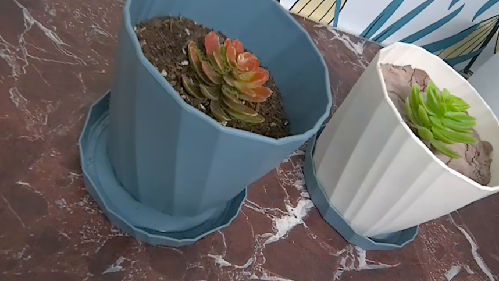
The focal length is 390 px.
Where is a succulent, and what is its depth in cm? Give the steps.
Location: (228, 77)
Edges: (206, 101), (252, 54)
Apparent span = sqrt((252 - 206)^2 + (101 - 54)^2) = 66 px
True span: about 4.3 cm
Distance from the camera = focal length * true span / apparent span = 390 * 4.3 / 66 = 25.4 cm
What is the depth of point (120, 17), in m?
0.389
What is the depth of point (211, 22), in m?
0.296
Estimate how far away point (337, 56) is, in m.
0.539
